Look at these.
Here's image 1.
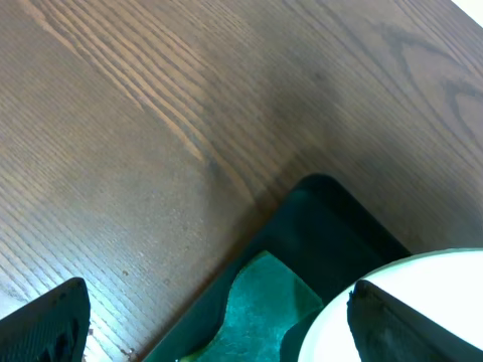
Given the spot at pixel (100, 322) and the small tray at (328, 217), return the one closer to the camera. The spot at pixel (100, 322)
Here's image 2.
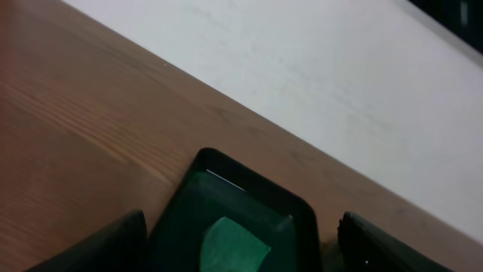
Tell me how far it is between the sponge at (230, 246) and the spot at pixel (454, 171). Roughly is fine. About 71 centimeters
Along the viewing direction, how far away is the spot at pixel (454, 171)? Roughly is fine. About 65 centimeters
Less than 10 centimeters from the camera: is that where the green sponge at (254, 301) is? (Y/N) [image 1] N
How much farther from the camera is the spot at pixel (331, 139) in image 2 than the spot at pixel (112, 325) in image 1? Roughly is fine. 37 centimeters
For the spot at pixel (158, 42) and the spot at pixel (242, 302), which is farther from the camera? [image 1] The spot at pixel (158, 42)
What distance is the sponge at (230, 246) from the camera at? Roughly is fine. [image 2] About 24 centimeters
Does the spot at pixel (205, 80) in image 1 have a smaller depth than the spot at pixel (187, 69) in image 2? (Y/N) Y
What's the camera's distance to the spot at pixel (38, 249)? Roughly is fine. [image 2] About 19 centimeters
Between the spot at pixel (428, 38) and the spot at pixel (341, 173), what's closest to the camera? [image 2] The spot at pixel (428, 38)
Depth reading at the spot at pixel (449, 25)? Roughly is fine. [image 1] About 40 centimeters
